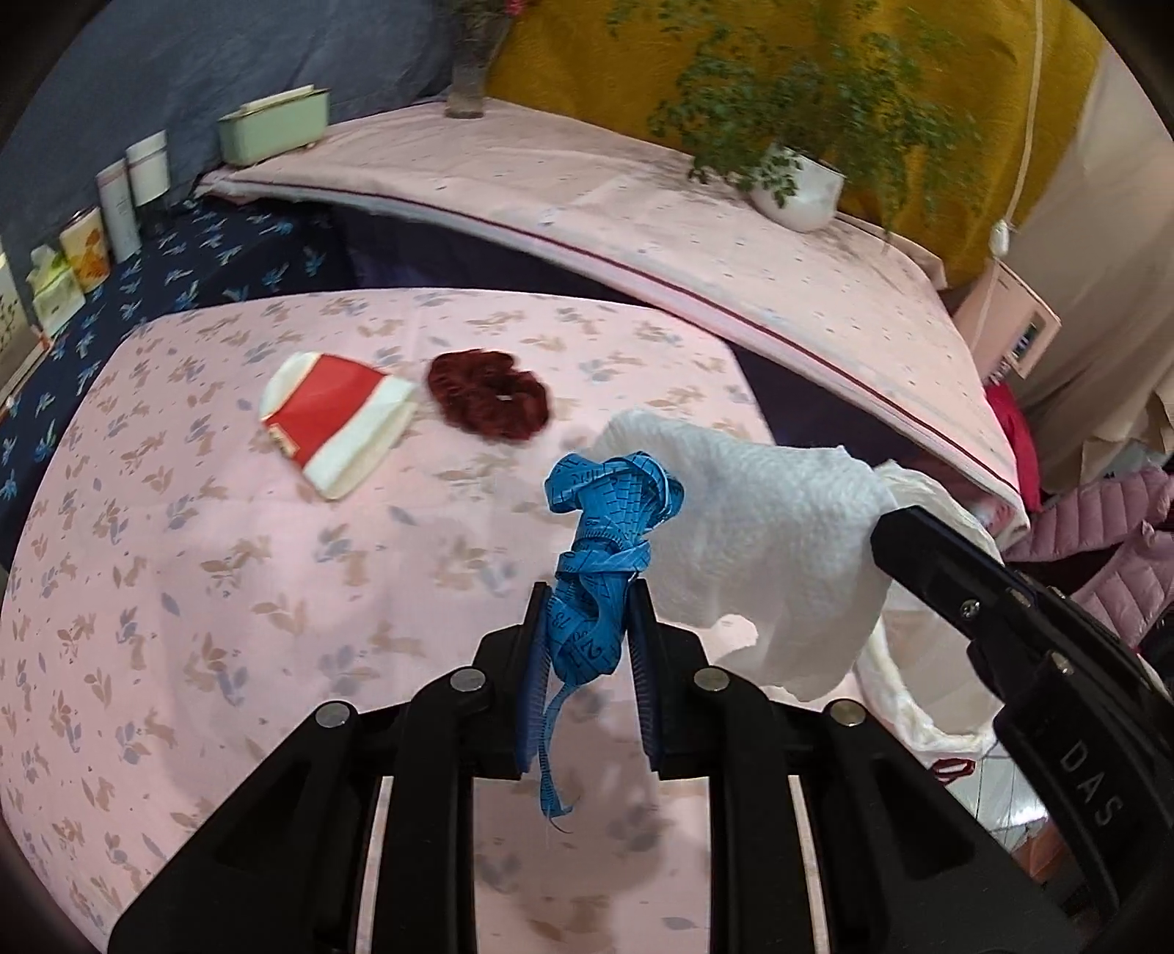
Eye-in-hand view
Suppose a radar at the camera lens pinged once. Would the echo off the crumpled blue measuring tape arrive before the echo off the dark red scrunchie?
yes
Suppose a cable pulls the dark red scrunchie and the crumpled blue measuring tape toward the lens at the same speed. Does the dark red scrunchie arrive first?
no
